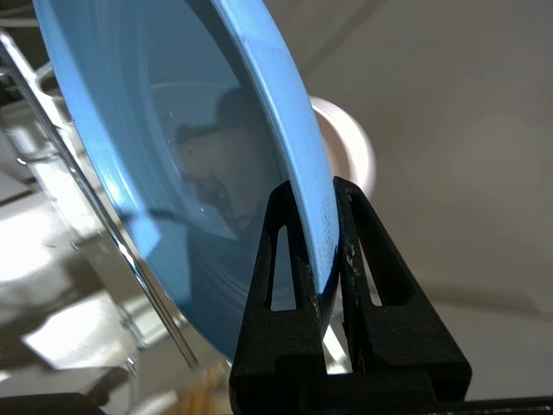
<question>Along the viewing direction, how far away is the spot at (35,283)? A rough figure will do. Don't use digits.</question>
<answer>seventy-three centimetres</answer>
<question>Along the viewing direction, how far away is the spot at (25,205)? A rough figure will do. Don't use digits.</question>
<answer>seventy-two centimetres</answer>
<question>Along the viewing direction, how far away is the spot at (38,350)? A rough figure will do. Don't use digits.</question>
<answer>seventy-three centimetres</answer>
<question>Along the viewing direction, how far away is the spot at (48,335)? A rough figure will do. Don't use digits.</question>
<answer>seventy-three centimetres</answer>
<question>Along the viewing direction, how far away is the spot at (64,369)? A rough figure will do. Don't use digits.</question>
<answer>seventy-four centimetres</answer>
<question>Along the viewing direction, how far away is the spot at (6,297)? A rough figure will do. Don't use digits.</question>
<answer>seventy-two centimetres</answer>
